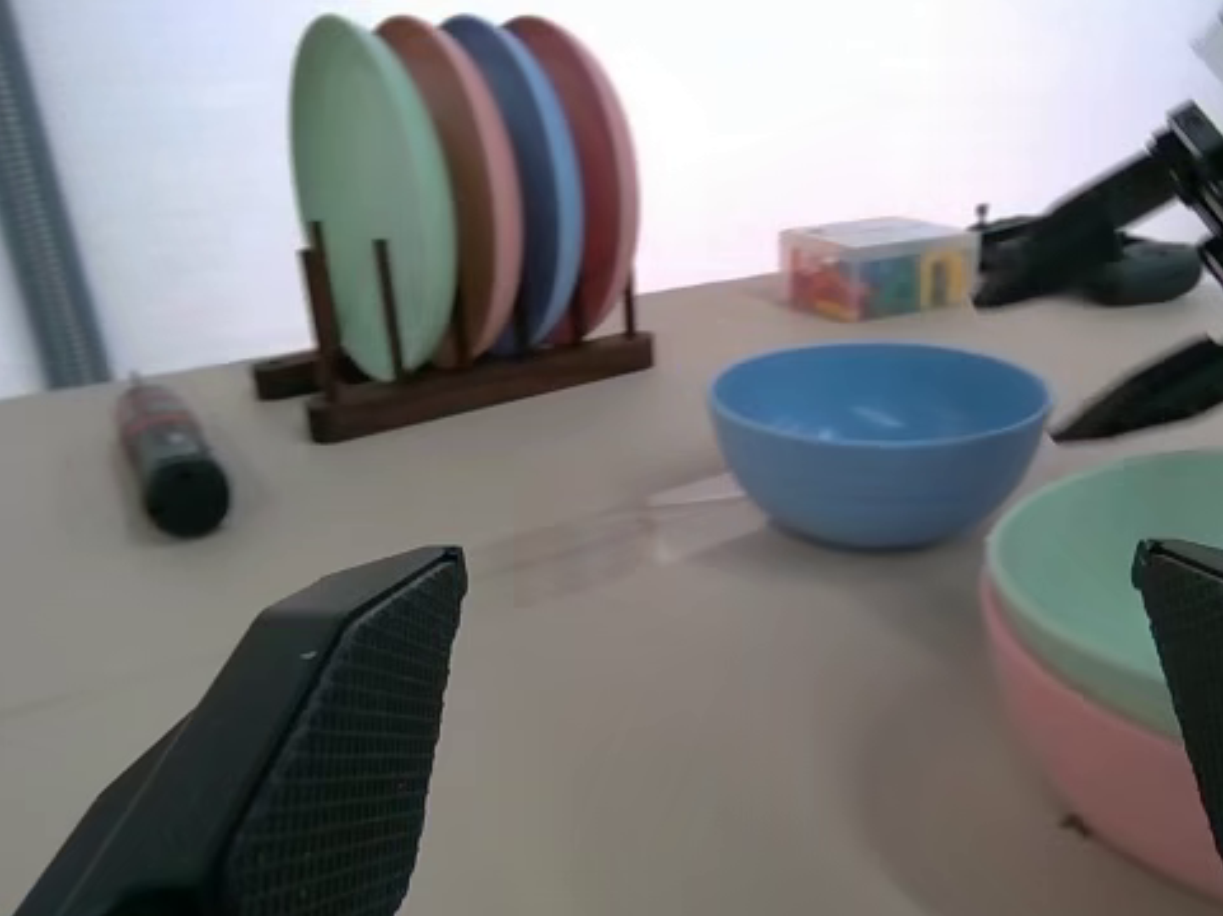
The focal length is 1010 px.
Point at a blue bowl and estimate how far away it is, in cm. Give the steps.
Position in the image: (924, 474)
Opposite edges: (720, 446), (1036, 446)
Apparent size = 1036 − 720 = 316 px
Real size ≈ 11.4 cm
Distance from the camera = focal length × real size ÷ apparent size = 1010 × 11.4 ÷ 316 = 36.4 cm
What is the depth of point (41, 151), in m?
0.703
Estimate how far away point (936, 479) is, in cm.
35.3
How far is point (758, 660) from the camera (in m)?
0.319
